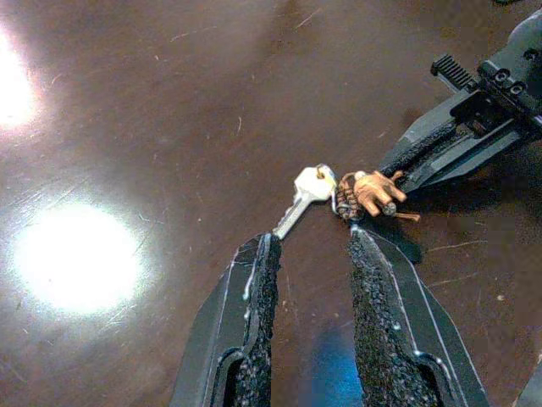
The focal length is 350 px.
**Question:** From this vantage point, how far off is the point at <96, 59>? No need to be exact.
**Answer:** 22 cm

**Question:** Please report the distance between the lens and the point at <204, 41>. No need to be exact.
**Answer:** 23 cm

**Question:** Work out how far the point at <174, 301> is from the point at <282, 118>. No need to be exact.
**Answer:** 12 cm

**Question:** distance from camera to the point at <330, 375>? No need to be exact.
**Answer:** 15 cm

